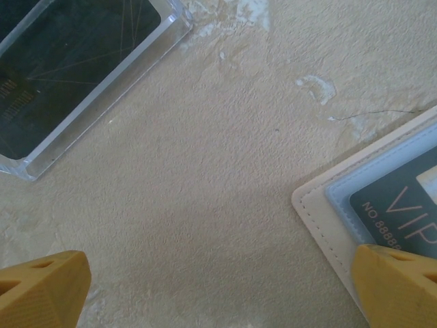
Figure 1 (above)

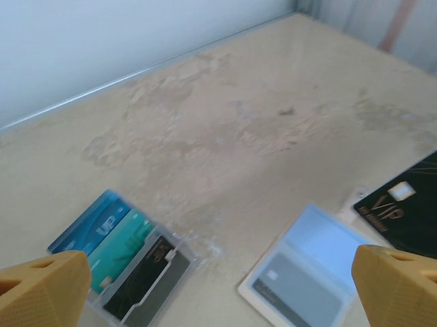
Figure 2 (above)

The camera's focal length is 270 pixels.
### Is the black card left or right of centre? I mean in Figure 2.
left

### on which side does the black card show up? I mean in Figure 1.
right

